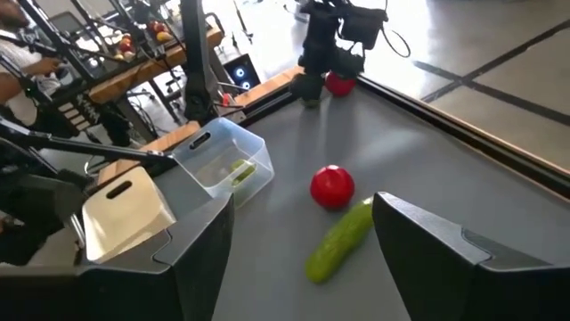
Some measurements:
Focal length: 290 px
To open up the sideways distance to the cucumber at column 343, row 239, should the arm shift left or right as seen by the wrist camera? Answer: Left.
Which of the red tomato at column 331, row 183 or the cucumber has the larger y coordinate if y increases upward in the image? Answer: The red tomato.
With y measured downward from the top of the image, whose center has the higher y number, the cucumber or the red tomato at column 331, row 183? Answer: The cucumber.
